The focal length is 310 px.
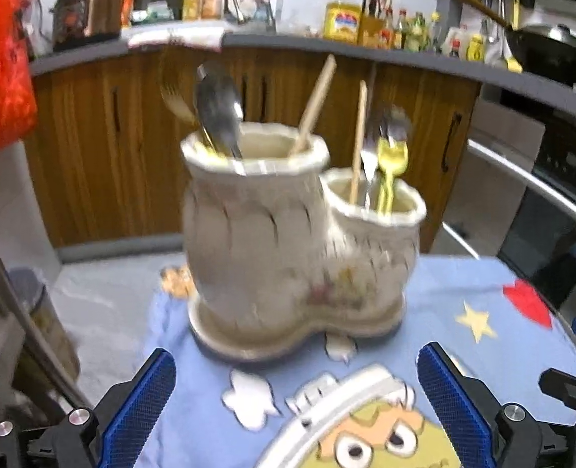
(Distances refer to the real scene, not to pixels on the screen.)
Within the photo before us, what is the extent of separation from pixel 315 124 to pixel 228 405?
3.203ft

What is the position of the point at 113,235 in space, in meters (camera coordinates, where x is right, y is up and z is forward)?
(-0.650, 0.007, 1.028)

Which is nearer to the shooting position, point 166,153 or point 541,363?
point 541,363

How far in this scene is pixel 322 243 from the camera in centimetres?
18.5

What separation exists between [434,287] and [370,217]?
173mm

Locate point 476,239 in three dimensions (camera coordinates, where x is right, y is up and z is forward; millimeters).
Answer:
(428, -3, 614)

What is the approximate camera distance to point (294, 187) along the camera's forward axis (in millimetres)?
157

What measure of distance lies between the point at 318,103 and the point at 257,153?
2.12 inches

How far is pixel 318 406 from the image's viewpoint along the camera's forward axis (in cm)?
19.2

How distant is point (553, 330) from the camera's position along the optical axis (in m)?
0.254

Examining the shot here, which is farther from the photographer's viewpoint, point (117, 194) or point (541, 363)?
point (117, 194)

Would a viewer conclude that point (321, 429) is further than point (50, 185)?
No

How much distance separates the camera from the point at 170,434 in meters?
0.159

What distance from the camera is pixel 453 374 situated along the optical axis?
0.082 metres

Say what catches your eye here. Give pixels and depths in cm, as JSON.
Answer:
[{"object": "ceramic holder", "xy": [293, 239], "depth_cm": 16.8}]

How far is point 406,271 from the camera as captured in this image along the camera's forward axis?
0.682 feet

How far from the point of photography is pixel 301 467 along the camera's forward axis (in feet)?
0.499

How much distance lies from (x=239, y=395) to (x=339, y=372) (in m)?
0.077
